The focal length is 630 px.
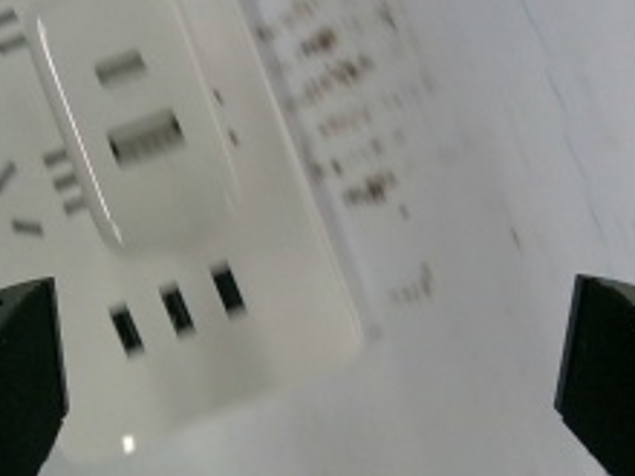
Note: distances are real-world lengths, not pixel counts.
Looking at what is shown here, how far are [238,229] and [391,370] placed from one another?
7.1 cm

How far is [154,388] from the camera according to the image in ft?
0.52

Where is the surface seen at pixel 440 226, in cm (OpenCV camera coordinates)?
(3.6, -0.3, 19.6)

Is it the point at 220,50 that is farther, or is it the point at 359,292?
the point at 359,292

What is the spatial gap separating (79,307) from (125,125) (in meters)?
0.05

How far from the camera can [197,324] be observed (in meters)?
0.16

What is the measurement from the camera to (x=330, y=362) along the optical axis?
0.16m

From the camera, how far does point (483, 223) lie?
0.20 m

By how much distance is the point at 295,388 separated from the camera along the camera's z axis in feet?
0.63

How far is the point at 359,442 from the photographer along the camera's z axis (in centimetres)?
19.5

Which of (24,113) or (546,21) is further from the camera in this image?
(546,21)

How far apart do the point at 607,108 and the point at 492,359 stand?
3.28 inches

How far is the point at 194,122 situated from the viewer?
0.15m

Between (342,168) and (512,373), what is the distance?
0.273 feet

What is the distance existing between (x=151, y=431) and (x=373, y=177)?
3.81 inches

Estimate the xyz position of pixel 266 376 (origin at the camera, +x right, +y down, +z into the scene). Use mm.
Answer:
(-13, 36, 161)

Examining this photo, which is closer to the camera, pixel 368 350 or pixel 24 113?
pixel 24 113

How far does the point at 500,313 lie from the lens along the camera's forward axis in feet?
0.66

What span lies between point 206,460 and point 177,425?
0.04 meters

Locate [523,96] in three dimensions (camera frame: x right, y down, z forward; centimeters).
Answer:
(6.1, -4.2, 19.8)

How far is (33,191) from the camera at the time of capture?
15.0cm
